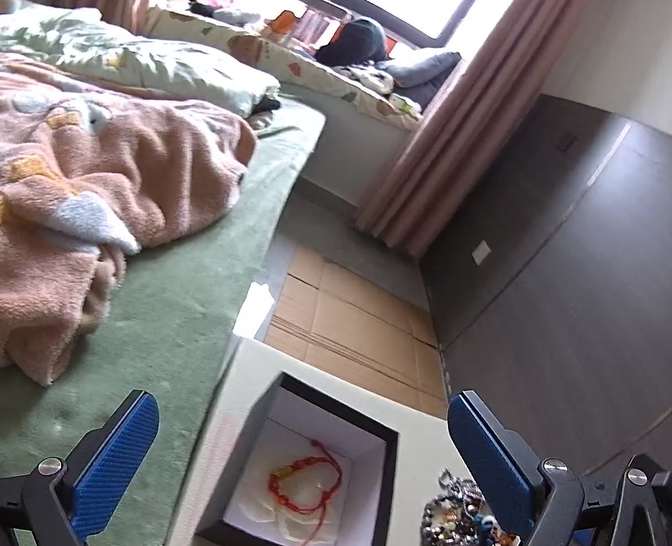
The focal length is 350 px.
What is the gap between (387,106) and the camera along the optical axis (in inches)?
59.78

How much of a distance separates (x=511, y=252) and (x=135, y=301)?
127.9 centimetres

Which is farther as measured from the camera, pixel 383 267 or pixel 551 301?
pixel 383 267

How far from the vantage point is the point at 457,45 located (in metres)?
1.967

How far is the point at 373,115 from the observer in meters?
1.534

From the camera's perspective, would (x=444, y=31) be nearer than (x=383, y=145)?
No

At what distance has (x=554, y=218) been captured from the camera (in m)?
1.045

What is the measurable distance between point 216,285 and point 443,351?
118.2 centimetres

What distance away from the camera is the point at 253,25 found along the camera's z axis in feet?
5.788

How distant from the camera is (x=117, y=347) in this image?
0.738ft

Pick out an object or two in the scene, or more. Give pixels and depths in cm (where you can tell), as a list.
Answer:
- cream table [416, 434]: 33.1 cm
- pink blanket [18, 215]: 15.8 cm
- dark wall panel [578, 267]: 86.4 cm
- green sheet [18, 406]: 14.1 cm
- black box [383, 507]: 18.9 cm
- red string bracelet [306, 481]

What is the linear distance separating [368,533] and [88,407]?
20.8 cm

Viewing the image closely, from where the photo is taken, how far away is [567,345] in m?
0.788

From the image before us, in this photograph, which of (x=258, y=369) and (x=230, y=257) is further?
(x=230, y=257)

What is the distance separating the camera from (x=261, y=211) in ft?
1.694

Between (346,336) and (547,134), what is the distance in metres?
1.238

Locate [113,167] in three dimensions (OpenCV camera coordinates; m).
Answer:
(-0.221, -0.111, 0.286)

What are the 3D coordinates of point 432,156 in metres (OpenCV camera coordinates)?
(0.450, -0.534, 1.481)
